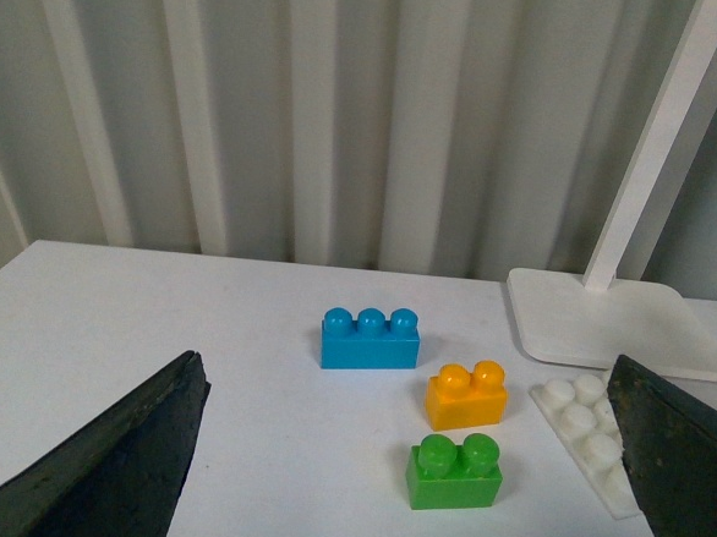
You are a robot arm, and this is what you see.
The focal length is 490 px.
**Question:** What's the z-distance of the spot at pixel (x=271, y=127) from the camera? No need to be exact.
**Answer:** Maybe 0.65m.

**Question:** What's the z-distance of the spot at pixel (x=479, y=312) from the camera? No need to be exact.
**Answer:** Maybe 0.61m.

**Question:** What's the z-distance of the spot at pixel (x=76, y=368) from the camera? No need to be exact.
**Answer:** Maybe 0.48m.

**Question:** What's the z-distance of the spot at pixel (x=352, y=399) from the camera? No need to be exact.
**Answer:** Maybe 0.47m.

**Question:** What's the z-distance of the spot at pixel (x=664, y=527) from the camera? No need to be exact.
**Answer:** Maybe 0.08m.

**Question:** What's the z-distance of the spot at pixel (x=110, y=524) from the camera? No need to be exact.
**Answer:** Maybe 0.07m.

